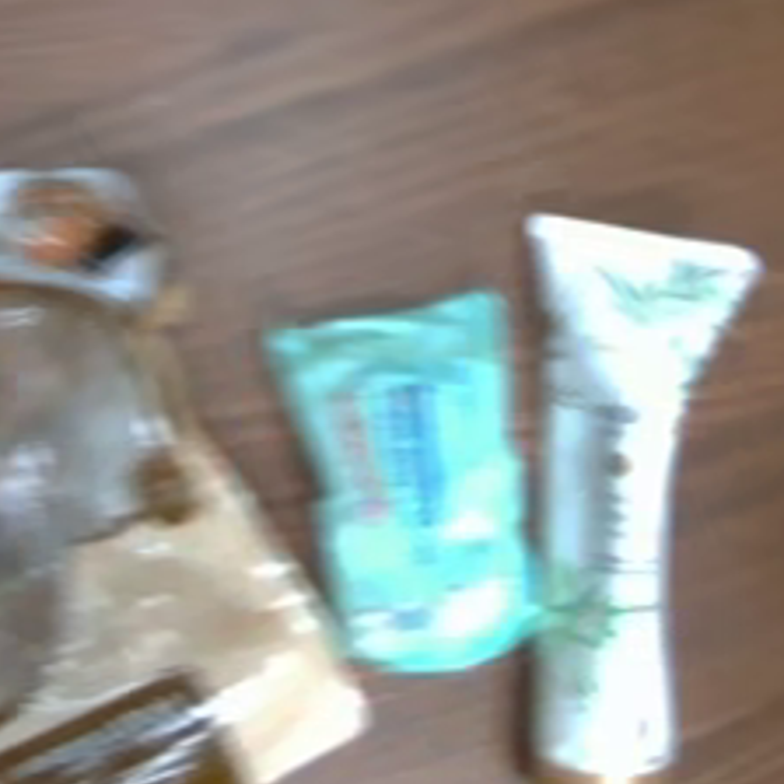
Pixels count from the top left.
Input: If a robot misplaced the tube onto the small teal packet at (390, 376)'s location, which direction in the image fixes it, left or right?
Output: right
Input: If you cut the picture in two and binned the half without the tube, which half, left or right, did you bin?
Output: left
